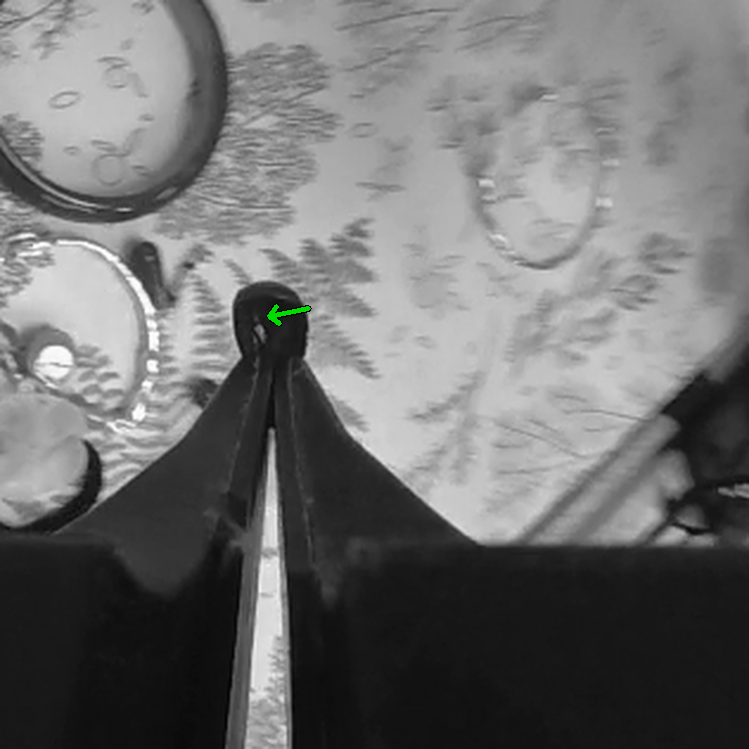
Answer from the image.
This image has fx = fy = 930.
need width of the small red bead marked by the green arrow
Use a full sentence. To fit around the small red bead marked by the green arrow, the fingers should spread 1.1 centimetres.
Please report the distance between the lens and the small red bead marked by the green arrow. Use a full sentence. The small red bead marked by the green arrow lies at roughly 14.2 centimetres from the camera.
